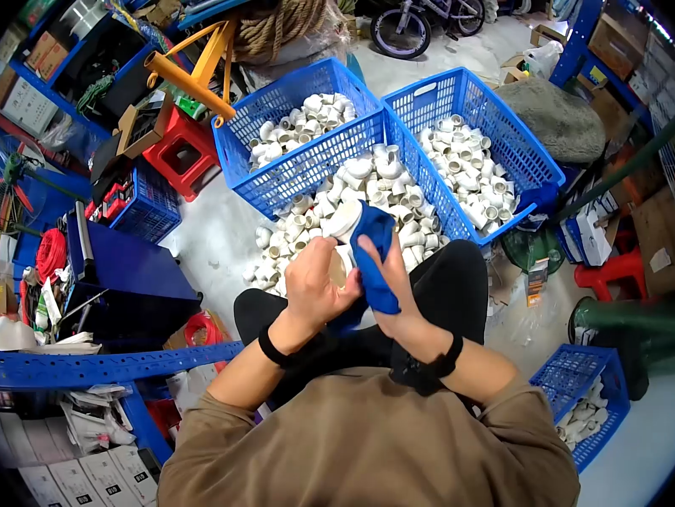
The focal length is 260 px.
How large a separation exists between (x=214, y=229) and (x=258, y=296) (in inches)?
35.57

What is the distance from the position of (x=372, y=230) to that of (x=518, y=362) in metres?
1.236

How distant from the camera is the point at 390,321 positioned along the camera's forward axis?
0.298 meters

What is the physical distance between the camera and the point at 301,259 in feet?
1.048

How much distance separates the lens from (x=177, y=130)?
1.093m

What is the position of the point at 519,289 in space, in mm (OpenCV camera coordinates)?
(923, 187, 1073)

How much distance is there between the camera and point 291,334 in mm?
345

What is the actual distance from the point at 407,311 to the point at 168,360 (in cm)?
74.1

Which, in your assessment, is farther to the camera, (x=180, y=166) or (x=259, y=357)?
(x=180, y=166)

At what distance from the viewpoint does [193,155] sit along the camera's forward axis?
1.682 meters

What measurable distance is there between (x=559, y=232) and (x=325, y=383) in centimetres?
142.7

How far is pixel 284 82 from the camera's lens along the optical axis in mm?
1082

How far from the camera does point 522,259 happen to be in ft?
3.485

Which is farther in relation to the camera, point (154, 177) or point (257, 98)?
point (154, 177)

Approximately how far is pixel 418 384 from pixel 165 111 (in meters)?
1.574

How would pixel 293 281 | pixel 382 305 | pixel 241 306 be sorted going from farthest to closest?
pixel 241 306 > pixel 293 281 > pixel 382 305

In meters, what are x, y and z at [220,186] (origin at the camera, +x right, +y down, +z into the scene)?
(-0.701, -0.395, 1.410)

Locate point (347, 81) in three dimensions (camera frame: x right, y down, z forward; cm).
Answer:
(4.6, -83.0, 106.0)

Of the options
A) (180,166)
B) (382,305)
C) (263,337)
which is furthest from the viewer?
(180,166)

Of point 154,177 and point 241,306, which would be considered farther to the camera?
point 154,177

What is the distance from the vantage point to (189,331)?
3.560ft

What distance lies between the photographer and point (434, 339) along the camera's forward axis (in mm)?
302

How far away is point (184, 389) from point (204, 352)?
18.1cm
